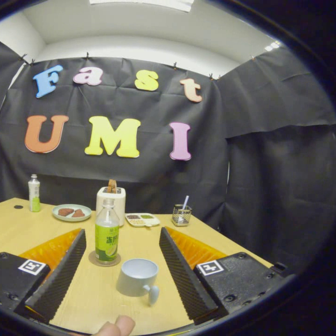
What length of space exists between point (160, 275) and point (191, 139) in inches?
37.20

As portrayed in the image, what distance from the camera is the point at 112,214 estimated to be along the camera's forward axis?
1.104ft

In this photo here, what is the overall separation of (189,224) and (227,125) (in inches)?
35.81

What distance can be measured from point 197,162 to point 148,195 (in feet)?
1.419

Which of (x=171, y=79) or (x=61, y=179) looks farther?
(x=171, y=79)

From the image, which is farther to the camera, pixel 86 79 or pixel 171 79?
pixel 171 79

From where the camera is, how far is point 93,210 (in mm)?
740

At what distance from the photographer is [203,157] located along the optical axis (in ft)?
3.575

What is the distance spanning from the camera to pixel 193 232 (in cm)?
62.6

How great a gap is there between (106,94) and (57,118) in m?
0.385

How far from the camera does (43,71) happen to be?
634 millimetres

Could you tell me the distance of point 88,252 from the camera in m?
0.344

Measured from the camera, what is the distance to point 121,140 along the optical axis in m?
0.885

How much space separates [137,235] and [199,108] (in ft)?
3.554

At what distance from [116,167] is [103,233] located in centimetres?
61.2

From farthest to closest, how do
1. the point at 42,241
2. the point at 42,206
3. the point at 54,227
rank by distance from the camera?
the point at 42,206, the point at 54,227, the point at 42,241

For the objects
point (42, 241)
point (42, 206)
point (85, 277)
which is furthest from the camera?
point (42, 206)

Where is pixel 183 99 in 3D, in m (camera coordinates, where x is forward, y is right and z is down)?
(1.049, 0.152, -0.595)

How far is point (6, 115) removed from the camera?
51.6 centimetres

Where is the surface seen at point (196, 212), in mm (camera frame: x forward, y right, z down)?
(1046, 225, 359)

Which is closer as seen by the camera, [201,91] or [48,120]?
[48,120]

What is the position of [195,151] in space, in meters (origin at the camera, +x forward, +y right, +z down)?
(1.070, 0.205, -0.134)

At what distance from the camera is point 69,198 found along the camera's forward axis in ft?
2.437
